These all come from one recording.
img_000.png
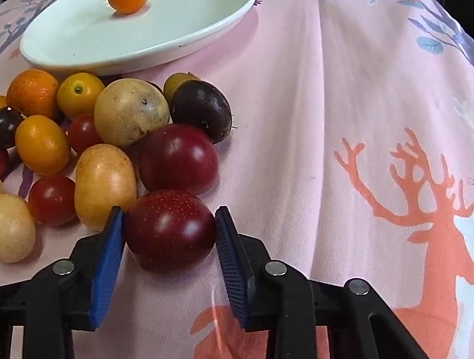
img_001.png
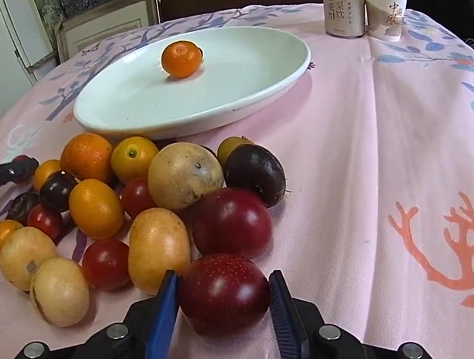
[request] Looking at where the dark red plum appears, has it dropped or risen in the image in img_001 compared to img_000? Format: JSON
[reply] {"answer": "dropped"}
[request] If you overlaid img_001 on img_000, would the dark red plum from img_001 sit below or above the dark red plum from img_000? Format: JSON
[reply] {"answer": "below"}
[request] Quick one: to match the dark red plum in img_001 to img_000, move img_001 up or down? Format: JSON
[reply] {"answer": "up"}
